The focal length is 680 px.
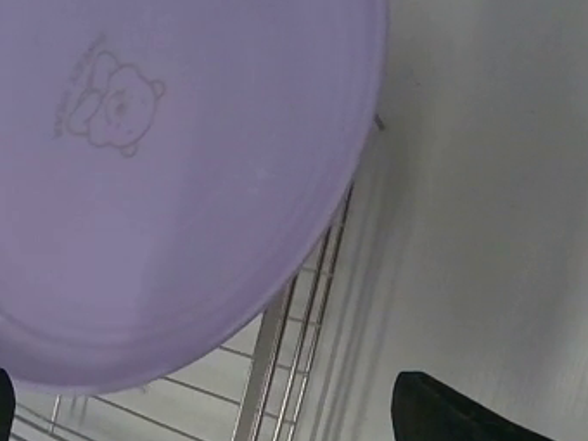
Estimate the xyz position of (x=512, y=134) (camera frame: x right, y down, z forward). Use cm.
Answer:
(11.7, -4.5, 38.5)

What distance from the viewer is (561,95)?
378mm

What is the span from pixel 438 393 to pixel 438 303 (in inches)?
10.38

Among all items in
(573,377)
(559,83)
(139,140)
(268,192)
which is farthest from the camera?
(559,83)

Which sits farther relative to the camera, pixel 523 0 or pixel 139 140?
pixel 523 0

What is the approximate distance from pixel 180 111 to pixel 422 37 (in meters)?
0.245

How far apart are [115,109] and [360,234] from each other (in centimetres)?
21.6

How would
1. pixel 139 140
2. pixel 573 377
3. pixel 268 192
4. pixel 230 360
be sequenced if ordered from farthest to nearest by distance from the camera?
1. pixel 230 360
2. pixel 573 377
3. pixel 139 140
4. pixel 268 192

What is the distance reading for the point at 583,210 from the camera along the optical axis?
359 millimetres

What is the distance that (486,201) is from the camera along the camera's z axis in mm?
383

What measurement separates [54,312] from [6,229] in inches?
1.51

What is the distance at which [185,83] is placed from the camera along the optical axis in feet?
0.720

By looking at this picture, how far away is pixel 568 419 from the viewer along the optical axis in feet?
1.109

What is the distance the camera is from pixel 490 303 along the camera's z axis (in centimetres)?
36.9

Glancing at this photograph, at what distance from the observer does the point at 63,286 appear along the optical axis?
0.218 metres

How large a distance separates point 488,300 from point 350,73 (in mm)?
221

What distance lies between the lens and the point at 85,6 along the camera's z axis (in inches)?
9.54

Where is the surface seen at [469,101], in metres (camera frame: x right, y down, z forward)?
(0.097, -0.065, 0.401)

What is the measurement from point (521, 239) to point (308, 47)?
21.4 cm

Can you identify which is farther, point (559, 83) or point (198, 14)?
point (559, 83)

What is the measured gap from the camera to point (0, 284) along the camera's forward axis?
226 mm

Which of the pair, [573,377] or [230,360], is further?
[230,360]

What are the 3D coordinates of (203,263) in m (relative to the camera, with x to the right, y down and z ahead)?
(-0.027, 0.013, 0.201)
